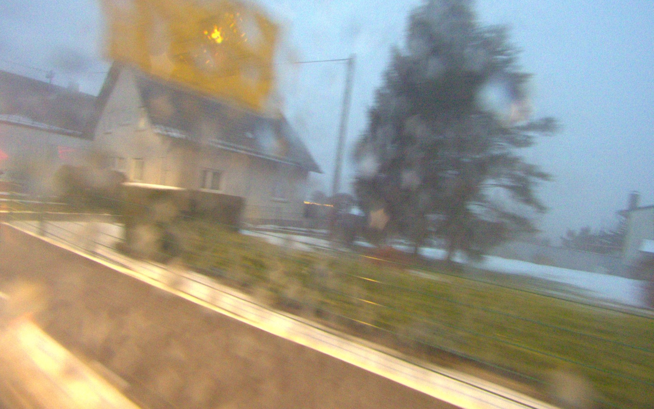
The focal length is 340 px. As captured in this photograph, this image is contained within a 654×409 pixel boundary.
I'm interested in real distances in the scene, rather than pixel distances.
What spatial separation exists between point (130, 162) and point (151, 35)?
20.4m

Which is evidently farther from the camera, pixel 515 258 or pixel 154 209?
pixel 515 258

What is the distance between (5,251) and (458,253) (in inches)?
598

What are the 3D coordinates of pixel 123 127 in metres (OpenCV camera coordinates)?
(-11.84, -4.79, 19.38)

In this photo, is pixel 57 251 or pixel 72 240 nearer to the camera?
pixel 57 251

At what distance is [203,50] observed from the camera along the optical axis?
107cm

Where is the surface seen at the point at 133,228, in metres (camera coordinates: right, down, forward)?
(-3.96, 0.29, 6.84)

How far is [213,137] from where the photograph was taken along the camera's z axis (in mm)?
18447

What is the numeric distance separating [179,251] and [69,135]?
92.6ft

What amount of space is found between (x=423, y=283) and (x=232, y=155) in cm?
1425

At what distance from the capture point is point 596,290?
1425 cm

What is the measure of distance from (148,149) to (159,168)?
1509mm

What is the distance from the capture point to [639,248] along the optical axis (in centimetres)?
2769

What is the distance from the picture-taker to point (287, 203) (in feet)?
77.7

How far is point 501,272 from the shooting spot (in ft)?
55.9

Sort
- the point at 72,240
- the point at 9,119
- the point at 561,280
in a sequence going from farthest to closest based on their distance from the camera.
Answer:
the point at 9,119, the point at 561,280, the point at 72,240

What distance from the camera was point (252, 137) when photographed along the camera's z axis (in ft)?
19.9

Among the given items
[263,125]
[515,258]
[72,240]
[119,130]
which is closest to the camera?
[263,125]

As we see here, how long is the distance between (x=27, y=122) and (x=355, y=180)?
2491 cm

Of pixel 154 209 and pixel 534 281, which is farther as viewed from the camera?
pixel 534 281

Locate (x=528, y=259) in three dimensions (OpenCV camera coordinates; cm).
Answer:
(1988, 440, 3334)

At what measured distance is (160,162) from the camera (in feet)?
53.8

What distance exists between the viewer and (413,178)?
577 inches
